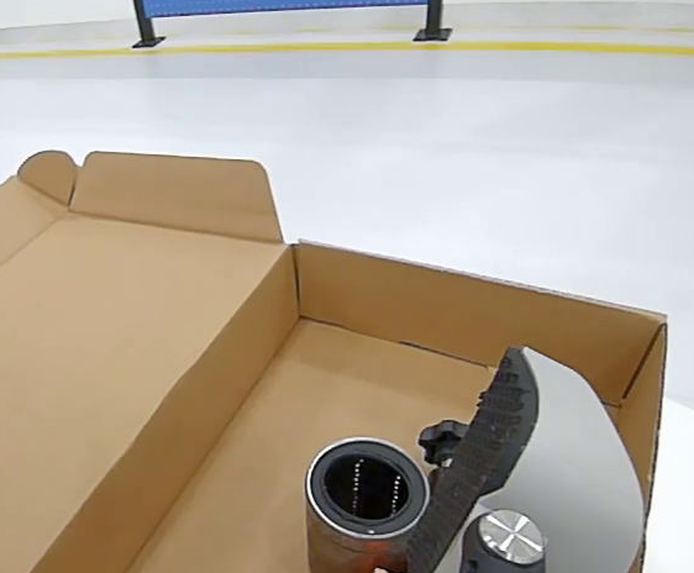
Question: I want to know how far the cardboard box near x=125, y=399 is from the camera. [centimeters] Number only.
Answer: 30.0

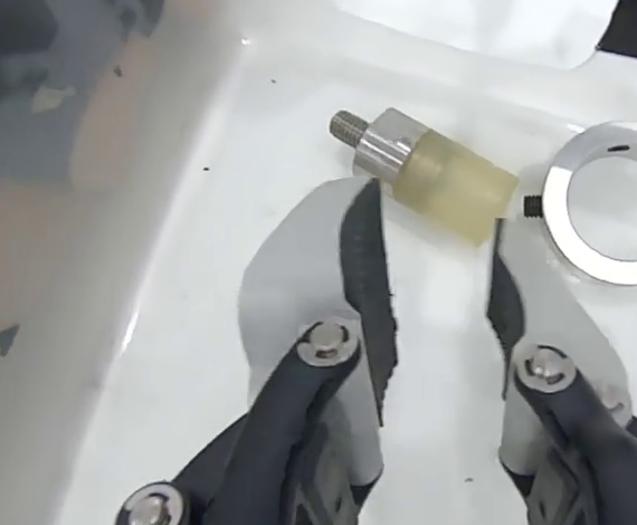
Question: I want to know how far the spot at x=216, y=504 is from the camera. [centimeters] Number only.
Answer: 7.6

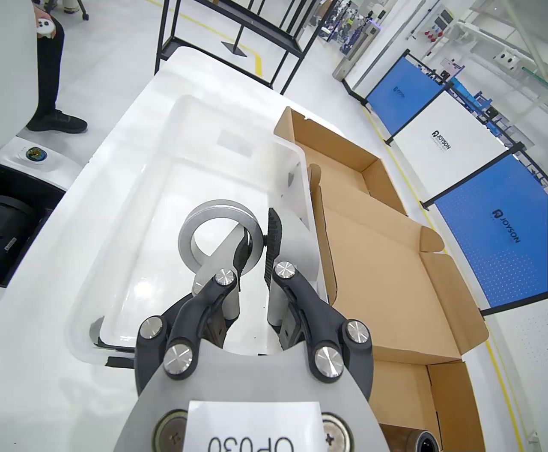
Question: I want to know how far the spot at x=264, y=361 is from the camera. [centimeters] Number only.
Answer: 6.1

